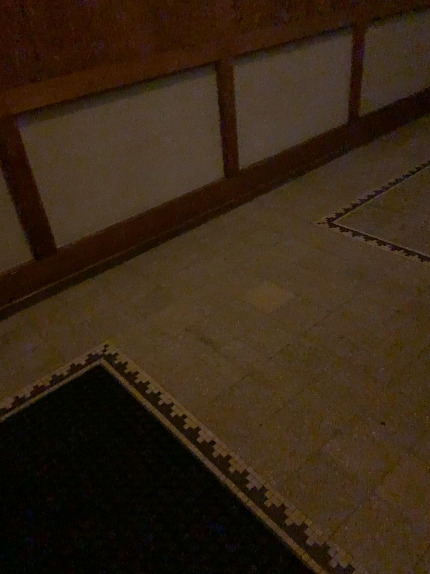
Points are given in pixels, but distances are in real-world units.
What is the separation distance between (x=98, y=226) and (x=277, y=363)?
1.23m

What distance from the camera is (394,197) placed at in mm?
3016

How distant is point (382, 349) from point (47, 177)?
1679mm

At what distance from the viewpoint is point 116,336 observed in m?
2.13

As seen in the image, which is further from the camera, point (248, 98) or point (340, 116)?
point (340, 116)

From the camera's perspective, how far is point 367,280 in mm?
2316

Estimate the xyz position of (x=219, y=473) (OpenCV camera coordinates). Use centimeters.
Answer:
(2, 61, 152)

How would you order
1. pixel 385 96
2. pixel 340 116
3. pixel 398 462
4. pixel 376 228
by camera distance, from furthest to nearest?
pixel 385 96 > pixel 340 116 > pixel 376 228 > pixel 398 462

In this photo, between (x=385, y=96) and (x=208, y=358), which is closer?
(x=208, y=358)

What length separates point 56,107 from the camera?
2123 mm

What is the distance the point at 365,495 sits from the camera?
1.42 meters

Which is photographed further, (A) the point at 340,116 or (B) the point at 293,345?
(A) the point at 340,116

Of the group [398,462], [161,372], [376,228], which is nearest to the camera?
[398,462]

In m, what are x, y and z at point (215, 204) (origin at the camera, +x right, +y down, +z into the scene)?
(0.01, -0.48, 2.99)

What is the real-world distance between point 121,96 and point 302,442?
177 centimetres

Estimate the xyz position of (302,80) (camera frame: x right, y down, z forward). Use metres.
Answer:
(0.58, -1.30, 3.11)

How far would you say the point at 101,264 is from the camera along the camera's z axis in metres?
2.59

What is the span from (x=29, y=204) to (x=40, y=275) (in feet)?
1.22

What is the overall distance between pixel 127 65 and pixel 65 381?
1.48 meters

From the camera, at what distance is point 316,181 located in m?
3.32

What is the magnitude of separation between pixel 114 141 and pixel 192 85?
1.82 ft

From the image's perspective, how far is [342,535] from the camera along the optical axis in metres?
1.33

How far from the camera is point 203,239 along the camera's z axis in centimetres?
279
